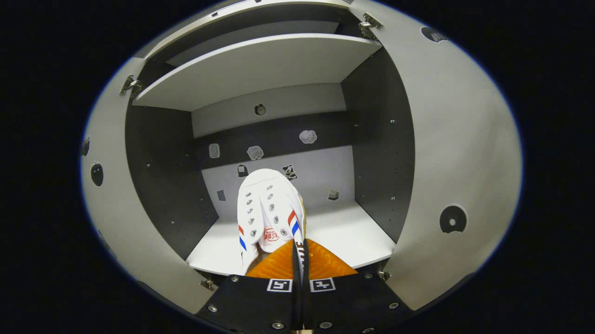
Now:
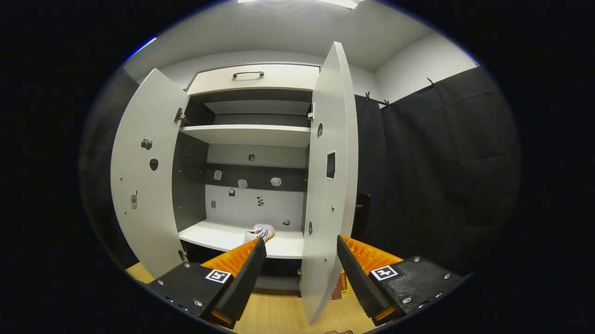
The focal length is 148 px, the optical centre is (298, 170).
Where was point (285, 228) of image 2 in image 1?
[333, 206]
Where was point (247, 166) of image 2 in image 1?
[256, 124]
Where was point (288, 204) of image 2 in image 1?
[333, 167]
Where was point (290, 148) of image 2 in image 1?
[317, 86]
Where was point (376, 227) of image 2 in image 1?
hidden
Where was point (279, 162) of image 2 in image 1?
[305, 107]
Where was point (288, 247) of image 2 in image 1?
[362, 240]
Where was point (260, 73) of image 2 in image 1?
out of view
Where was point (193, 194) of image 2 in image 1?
[185, 192]
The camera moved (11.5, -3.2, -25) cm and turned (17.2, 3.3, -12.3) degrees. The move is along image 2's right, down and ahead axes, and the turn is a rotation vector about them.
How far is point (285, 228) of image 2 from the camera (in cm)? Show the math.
Same point in image 1: (333, 206)
Lens distortion: too large to triangulate
Depth: about 65.1 cm
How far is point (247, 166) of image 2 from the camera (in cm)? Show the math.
Same point in image 1: (256, 124)
Lens distortion: too large to triangulate
Depth: about 67.9 cm
